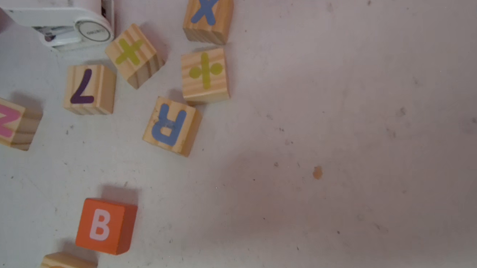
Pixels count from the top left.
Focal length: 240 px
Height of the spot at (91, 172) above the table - 0mm
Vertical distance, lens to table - 164mm
